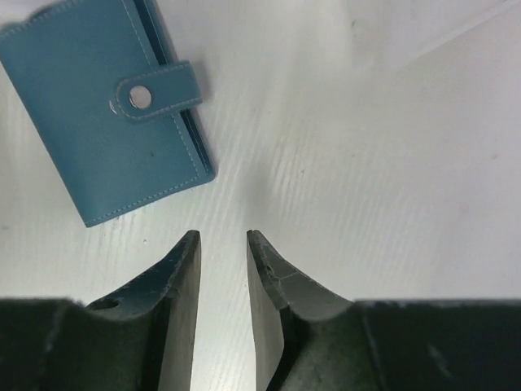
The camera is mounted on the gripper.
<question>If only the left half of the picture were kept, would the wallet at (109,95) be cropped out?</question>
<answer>no</answer>
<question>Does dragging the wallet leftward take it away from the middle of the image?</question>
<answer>yes</answer>
